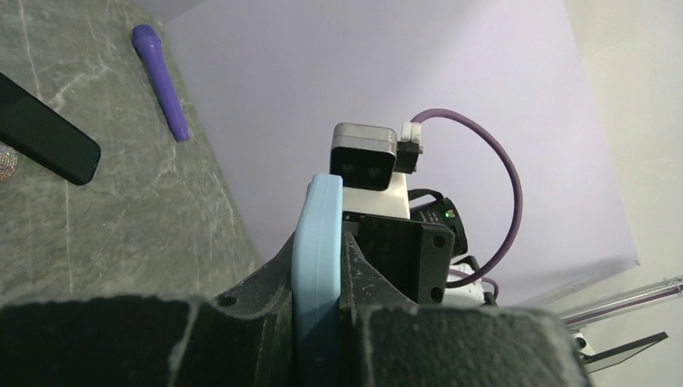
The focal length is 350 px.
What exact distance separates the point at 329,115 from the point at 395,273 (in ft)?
2.134

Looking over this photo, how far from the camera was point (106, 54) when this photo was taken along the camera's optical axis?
1.931ft

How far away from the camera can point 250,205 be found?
0.870 meters

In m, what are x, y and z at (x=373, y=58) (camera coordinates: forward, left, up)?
(0.806, -0.076, 0.318)

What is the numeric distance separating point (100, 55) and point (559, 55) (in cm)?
93.6

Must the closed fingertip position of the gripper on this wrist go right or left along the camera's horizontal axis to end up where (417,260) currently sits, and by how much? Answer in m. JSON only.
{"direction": "right", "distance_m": 0.054}

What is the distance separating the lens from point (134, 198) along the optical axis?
52.4 centimetres

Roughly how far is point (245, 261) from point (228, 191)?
17.5 cm

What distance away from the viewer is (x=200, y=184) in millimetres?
719

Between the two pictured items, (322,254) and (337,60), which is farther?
(337,60)

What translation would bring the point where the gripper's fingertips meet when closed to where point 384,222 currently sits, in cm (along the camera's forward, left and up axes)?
(7.9, -3.5, 0.0)

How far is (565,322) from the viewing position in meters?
0.786

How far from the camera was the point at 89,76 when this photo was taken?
0.530 metres

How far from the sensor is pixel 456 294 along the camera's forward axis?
0.461m

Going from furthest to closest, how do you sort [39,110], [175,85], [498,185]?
[498,185]
[175,85]
[39,110]

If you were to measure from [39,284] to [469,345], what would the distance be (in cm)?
45.7

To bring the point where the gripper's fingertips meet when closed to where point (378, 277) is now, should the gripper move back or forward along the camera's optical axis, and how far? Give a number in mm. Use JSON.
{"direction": "back", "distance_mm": 57}

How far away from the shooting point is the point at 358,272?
96 mm

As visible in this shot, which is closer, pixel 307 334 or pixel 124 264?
pixel 307 334

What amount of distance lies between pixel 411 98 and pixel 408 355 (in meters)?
0.833

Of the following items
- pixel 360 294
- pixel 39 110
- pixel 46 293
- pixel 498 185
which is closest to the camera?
pixel 360 294

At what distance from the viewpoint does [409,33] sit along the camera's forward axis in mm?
794

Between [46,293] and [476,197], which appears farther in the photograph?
[476,197]

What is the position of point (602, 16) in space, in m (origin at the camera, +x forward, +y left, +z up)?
(0.800, -0.610, 0.416)

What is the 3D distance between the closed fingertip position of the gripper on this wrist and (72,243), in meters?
0.398

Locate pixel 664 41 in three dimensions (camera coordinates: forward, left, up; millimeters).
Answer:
(806, -758, 360)

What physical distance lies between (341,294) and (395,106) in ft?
2.568
